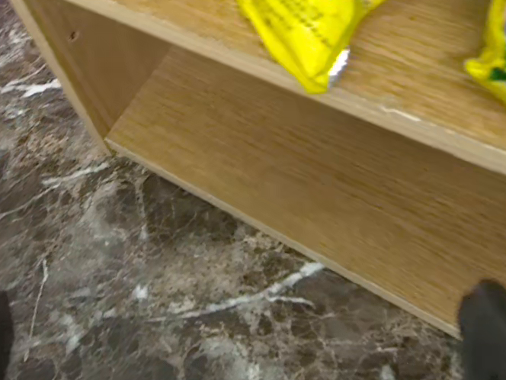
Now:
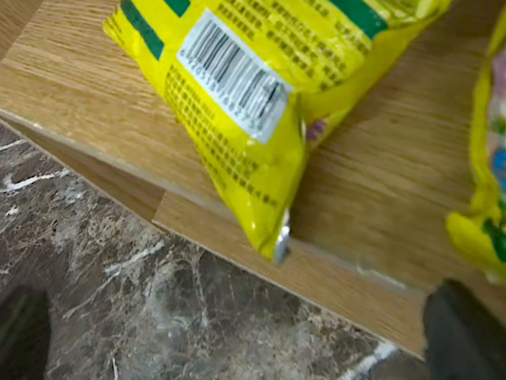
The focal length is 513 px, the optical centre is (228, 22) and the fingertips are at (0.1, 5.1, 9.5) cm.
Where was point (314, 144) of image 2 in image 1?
[361, 13]
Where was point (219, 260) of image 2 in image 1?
[165, 183]
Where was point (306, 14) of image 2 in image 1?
out of view
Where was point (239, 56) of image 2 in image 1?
out of view
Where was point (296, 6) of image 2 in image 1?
out of view
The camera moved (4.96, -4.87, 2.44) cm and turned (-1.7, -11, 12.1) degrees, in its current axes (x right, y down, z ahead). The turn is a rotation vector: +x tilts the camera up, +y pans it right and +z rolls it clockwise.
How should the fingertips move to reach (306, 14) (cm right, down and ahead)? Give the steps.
Same point in image 1: out of view, so can't triangulate
Depth ≈ 12.8 cm
Right of the camera = (x - centre x) * depth / focal length = (306 - 228) * 12.8 / 513 = 1.9 cm
Down from the camera = (y - centre y) * depth / focal length = (14 - 22) * 12.8 / 513 = -0.2 cm
From the fingertips = (right, down, depth) - fingertips = (1.9, -0.2, 12.8) - (0.1, 5.1, 9.5) = (1.8, -5.3, 3.3) cm
Between the fingers? no
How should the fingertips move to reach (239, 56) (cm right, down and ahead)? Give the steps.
Same point in image 1: out of view, so can't triangulate
Depth ≈ 13.2 cm
Right of the camera = (x - centre x) * depth / focal length = (239 - 228) * 13.2 / 513 = 0.3 cm
Down from the camera = (y - centre y) * depth / focal length = (56 - 22) * 13.2 / 513 = 0.9 cm
From the fingertips = (right, down, depth) - fingertips = (0.3, 0.9, 13.2) - (0.1, 5.1, 9.5) = (0.2, -4.2, 3.7) cm
Between the fingers? no
